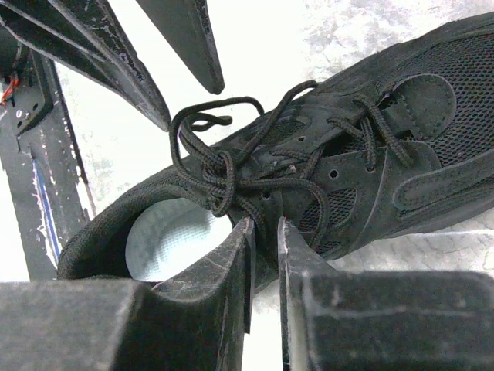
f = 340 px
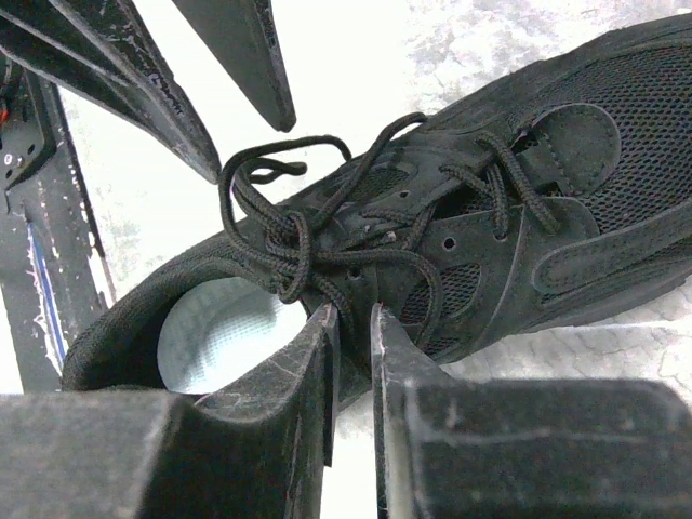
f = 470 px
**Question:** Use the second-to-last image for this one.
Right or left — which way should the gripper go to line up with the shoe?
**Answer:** Right

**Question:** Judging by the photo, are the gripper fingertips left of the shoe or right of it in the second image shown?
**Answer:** Left

